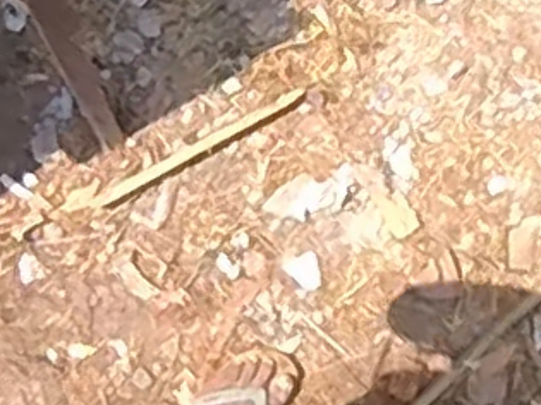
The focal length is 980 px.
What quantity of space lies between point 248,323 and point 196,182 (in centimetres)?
23.1

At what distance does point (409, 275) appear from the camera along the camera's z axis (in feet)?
4.940

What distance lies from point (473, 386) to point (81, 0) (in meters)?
0.857

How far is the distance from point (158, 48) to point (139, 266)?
0.346m

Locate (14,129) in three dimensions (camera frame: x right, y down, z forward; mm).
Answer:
(-397, -114, 1566)

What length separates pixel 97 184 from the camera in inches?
61.01

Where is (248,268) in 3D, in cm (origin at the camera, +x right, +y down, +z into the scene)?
(-3.3, 10.1, 151.8)

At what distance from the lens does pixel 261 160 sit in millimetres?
1532

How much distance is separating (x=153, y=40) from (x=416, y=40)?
16.47 inches

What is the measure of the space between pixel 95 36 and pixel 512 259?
74.2 cm

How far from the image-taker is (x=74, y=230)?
154.3 centimetres

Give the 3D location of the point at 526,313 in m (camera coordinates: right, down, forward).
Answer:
(0.389, 0.169, 1.480)

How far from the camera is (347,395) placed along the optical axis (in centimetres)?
147.8

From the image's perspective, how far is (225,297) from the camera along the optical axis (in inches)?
59.62

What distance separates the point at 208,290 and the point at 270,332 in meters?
0.114

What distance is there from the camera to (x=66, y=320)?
1528 millimetres

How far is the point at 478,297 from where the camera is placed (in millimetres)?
1492

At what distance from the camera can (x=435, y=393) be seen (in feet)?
4.780
